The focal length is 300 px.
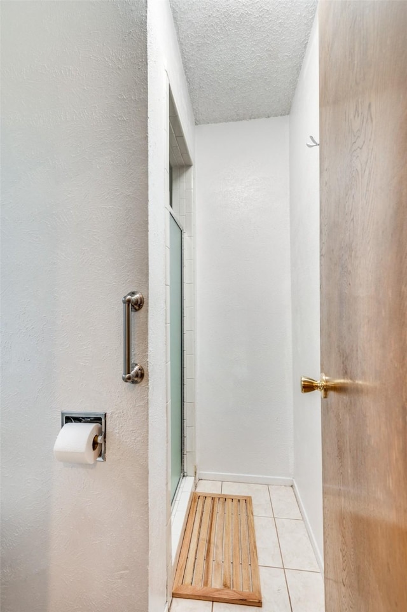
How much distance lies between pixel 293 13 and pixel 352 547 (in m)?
2.03

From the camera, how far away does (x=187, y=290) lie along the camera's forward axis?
207 cm

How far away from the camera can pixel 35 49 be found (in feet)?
3.40

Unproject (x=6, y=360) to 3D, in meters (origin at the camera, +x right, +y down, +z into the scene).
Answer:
(-0.68, 0.19, 1.04)

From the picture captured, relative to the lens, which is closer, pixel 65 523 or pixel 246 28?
pixel 65 523

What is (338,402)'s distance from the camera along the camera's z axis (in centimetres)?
69

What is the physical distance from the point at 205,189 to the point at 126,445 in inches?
71.6

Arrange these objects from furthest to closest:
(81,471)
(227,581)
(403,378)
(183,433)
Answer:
(183,433) → (227,581) → (81,471) → (403,378)

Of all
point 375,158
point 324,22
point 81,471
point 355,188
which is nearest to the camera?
point 375,158

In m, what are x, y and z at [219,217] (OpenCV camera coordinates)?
(0.12, -0.64, 2.19)

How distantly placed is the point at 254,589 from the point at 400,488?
1299mm

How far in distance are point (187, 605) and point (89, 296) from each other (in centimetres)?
130

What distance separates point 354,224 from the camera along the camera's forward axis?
58 centimetres

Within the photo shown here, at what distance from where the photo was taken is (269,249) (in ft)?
7.05

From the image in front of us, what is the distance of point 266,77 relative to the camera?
179 cm

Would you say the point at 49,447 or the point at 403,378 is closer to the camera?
the point at 403,378

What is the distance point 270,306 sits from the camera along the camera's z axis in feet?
7.02

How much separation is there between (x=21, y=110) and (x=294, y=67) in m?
1.50

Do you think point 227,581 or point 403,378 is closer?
point 403,378

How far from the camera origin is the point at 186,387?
2066 mm

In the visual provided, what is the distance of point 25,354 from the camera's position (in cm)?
103

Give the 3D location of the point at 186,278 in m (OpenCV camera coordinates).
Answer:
(-0.12, -0.19, 2.08)

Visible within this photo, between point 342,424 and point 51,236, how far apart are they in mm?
1025
